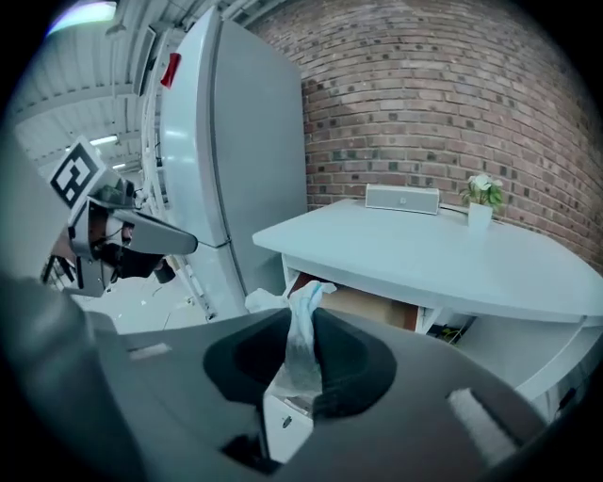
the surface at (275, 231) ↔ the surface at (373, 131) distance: 64.3 cm
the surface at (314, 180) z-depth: 76.5 cm
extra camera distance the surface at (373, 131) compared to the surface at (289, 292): 19.3 cm
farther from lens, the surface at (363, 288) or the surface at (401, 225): The surface at (401, 225)
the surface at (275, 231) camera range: 29.2 cm
